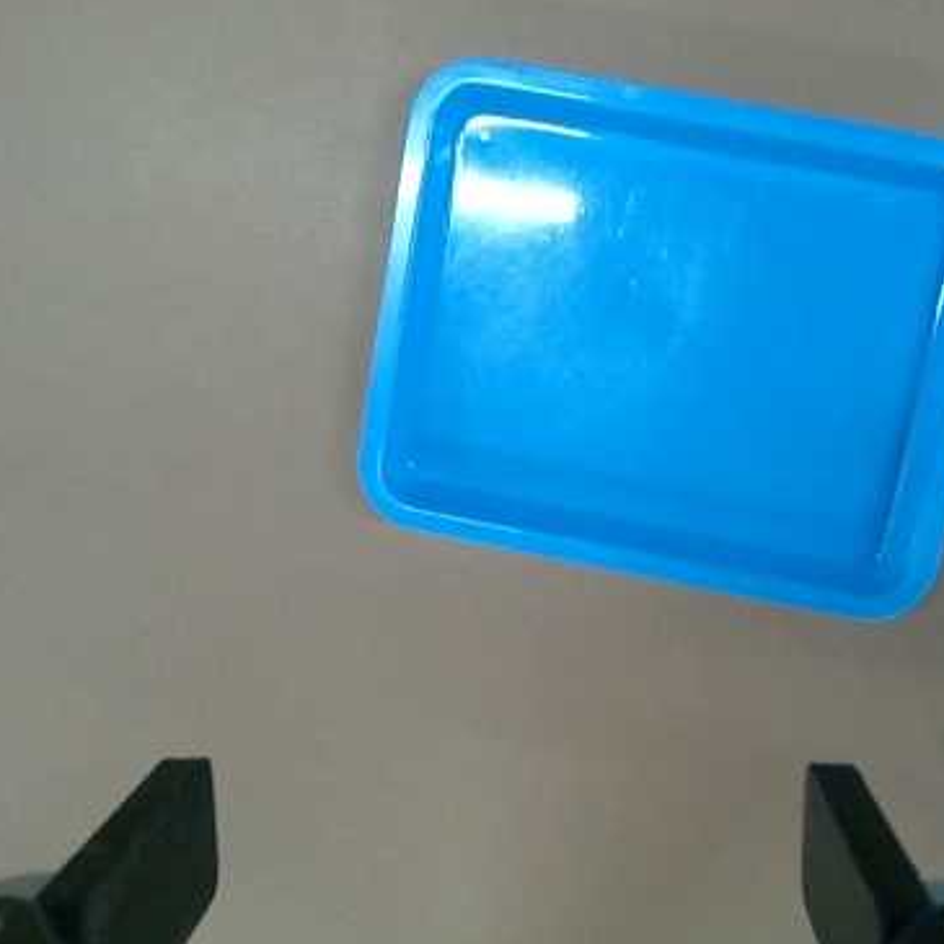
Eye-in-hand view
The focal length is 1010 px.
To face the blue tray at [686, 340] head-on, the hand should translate 7.5 cm right and 8.3 cm up.
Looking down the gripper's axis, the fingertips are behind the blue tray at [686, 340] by 42.2 cm.
